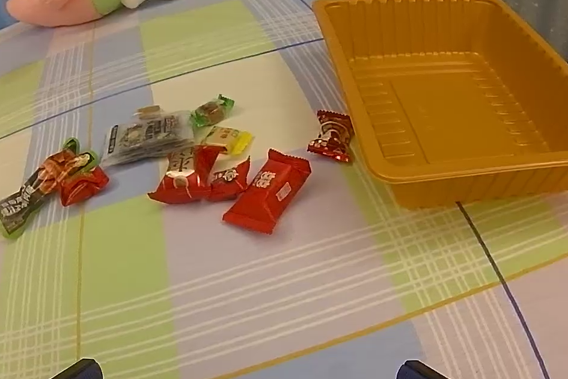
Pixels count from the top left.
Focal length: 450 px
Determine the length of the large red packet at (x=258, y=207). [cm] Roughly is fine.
6
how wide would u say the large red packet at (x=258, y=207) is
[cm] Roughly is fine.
3
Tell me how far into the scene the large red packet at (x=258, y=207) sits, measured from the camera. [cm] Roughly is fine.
31
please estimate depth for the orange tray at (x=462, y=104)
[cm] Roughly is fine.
38
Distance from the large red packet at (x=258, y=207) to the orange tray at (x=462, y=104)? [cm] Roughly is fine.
23
